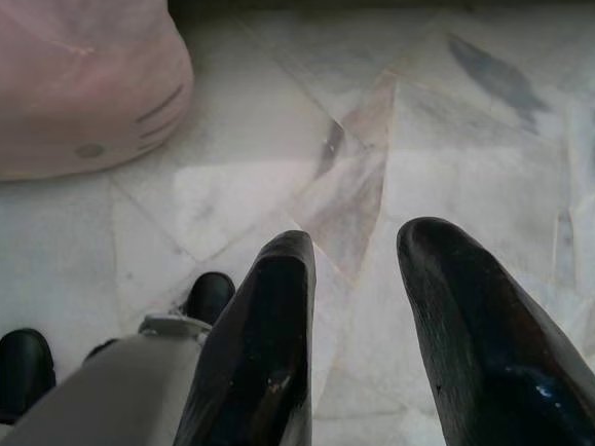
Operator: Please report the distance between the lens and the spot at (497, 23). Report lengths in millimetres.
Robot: 815
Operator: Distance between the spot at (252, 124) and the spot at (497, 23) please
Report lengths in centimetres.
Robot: 55.3
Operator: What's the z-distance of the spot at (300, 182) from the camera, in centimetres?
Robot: 67.5
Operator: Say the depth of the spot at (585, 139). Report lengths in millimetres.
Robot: 803
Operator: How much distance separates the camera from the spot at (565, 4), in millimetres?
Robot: 844
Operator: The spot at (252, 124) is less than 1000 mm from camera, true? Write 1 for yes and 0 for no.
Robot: 1
